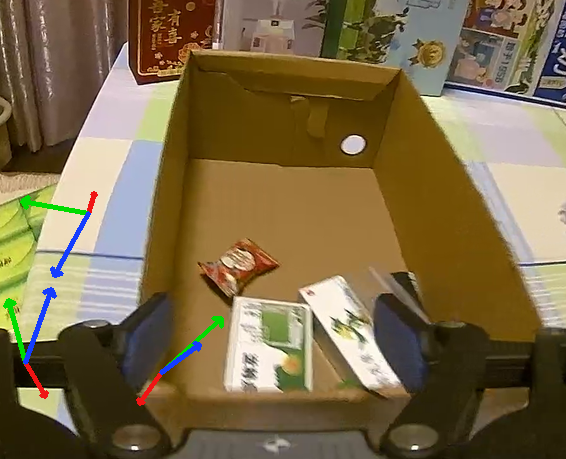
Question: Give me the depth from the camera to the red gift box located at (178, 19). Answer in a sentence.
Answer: The red gift box located at (178, 19) lies at roughly 55.6 cm from the camera.

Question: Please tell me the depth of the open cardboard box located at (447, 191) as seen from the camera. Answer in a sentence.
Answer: The estimated depth of the open cardboard box located at (447, 191) from the camera is 35.3 cm.

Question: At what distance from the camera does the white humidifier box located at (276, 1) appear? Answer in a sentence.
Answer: The estimated depth of the white humidifier box located at (276, 1) from the camera is 54.7 cm.

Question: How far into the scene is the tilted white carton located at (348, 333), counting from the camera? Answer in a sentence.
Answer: In this image, the depth of the tilted white carton located at (348, 333) is roughly 33.8 cm.

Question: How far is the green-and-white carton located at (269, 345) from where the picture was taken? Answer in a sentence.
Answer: The distance between the lens and the green-and-white carton located at (269, 345) is 31.7 cm.

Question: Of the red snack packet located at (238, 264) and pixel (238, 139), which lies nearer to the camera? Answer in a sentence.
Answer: The nearer to the camera, of the red snack packet located at (238, 264) and pixel (238, 139), is the red snack packet located at (238, 264).

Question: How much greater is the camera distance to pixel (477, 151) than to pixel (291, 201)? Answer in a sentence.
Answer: How much farther pixel (477, 151) is than pixel (291, 201) from the camera: 12.1 cm.

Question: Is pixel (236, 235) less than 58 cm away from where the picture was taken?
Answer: Yes

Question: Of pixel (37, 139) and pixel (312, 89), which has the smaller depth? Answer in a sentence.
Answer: Measured from the camera, the closer of pixel (37, 139) and pixel (312, 89) is pixel (312, 89).

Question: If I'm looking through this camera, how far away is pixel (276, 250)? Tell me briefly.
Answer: Pixel (276, 250) has a depth from the camera of 42.6 cm.

